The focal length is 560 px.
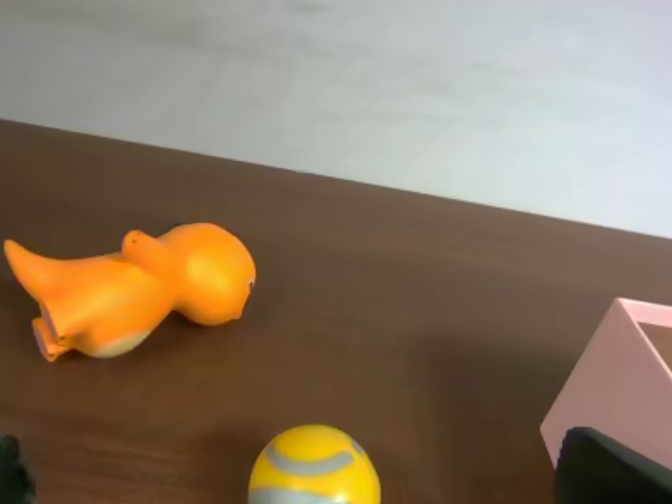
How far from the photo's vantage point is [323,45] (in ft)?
1.854

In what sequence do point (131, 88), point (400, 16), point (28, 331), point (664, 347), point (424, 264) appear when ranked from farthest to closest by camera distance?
1. point (131, 88)
2. point (400, 16)
3. point (424, 264)
4. point (28, 331)
5. point (664, 347)

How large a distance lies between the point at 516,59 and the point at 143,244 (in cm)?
42.3

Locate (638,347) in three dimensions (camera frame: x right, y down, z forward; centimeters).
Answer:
(14.6, 4.6, 27.7)

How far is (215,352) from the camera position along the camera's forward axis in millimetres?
351

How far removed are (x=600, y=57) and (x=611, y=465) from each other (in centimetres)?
57.6

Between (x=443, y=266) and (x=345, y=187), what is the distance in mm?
163

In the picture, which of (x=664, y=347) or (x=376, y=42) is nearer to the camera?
(x=664, y=347)

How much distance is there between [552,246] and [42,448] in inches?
19.70

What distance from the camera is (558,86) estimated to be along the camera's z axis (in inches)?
22.90

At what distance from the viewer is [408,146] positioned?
61.5cm

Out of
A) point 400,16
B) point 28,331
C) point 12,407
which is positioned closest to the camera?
point 12,407

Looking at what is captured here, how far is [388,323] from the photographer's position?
1.366 feet

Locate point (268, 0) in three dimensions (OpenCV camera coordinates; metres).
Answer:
(-0.067, -0.246, 0.546)

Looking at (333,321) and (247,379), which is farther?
(333,321)

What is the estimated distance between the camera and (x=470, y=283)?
490 millimetres

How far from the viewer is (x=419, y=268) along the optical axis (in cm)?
49.3

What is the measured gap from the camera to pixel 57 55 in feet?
1.884

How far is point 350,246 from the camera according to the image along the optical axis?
0.503 metres

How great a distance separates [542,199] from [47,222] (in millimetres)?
512

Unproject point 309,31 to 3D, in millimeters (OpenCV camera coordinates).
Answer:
(-28, -220, 559)

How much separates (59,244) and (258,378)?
203 mm

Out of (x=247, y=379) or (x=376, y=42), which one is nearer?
(x=247, y=379)
